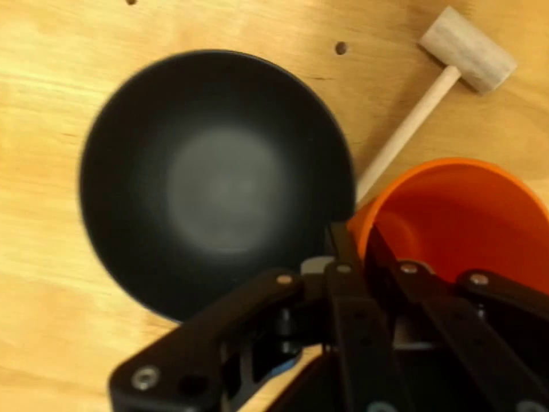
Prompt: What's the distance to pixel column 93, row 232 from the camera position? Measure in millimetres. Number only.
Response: 264

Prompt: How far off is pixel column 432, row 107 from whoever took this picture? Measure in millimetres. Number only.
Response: 303

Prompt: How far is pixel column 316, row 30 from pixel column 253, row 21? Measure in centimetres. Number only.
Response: 4.8

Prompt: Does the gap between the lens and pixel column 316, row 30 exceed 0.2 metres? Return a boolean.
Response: True

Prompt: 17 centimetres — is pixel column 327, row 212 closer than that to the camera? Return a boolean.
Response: False

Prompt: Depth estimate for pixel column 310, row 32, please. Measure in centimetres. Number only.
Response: 31.5

